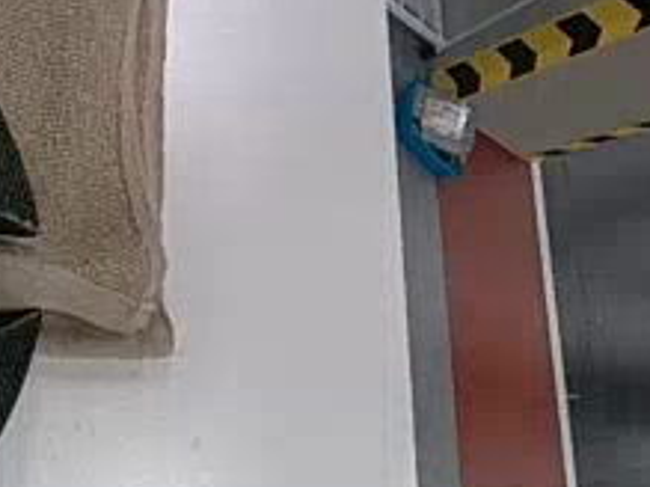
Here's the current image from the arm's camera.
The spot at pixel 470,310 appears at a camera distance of 2.24 m.
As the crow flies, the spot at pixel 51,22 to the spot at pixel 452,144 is 1.96 m.
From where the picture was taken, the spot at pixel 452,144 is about 2.11 m away.
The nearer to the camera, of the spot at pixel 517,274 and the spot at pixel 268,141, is the spot at pixel 268,141.
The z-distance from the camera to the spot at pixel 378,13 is 0.44 m.
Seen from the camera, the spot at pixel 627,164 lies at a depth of 4.42 m.
